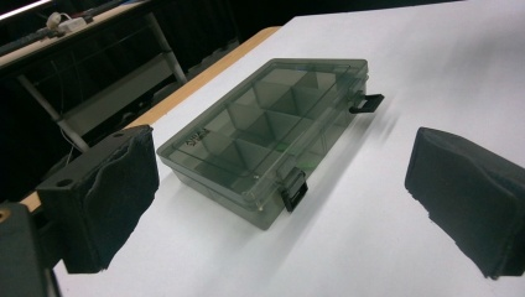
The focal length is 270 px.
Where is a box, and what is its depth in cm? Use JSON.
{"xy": [245, 155], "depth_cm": 25.4}
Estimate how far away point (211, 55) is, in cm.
243.0
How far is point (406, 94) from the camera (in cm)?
30.1
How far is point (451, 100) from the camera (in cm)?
27.3
